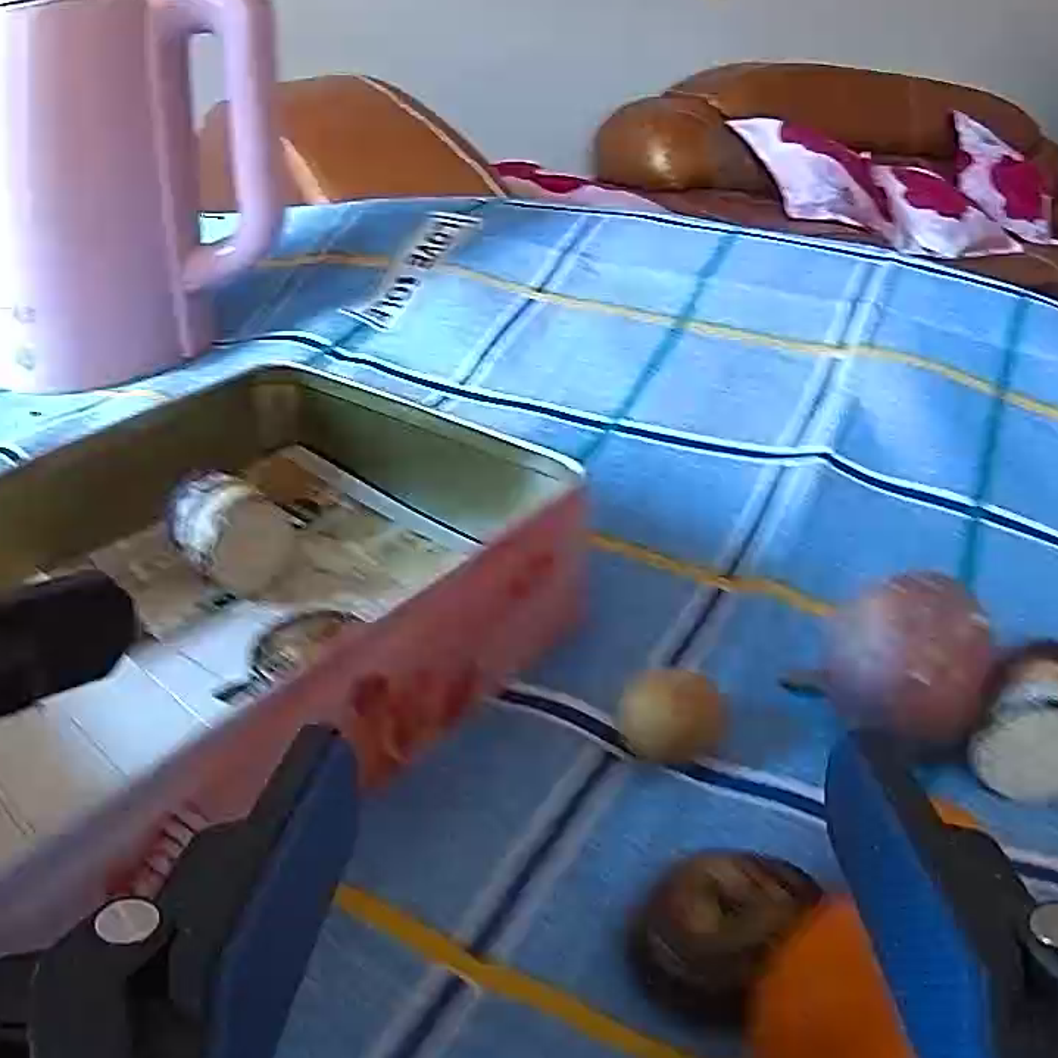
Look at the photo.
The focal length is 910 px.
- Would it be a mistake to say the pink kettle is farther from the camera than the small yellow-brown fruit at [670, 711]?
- no
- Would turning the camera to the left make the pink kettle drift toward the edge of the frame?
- no
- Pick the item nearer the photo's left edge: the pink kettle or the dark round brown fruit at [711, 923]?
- the pink kettle
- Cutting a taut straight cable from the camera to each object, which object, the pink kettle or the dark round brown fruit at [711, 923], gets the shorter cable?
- the dark round brown fruit
